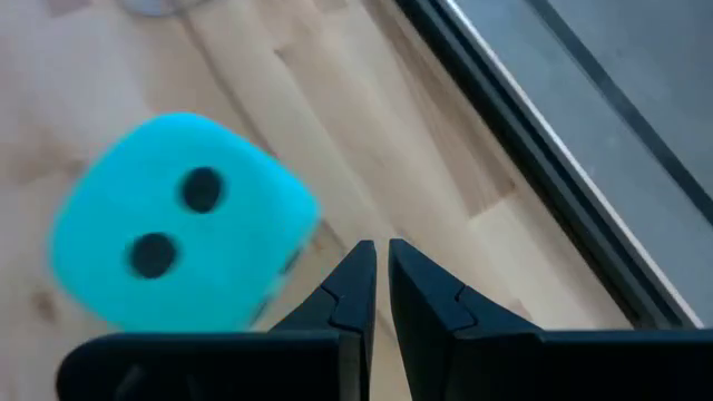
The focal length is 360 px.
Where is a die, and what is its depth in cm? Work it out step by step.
Pixel: (186, 222)
Edge pixels: (119, 327), (241, 138)
Apparent span = sqrt((241 - 119)**2 + (327 - 138)**2) = 225 px
Real span ~ 7.9 cm
Distance from the camera = focal length * real span / apparent span = 360 * 7.9 / 225 = 12.6 cm
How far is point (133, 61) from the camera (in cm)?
22.8
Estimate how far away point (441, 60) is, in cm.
25.3
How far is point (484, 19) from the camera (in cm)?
132.1
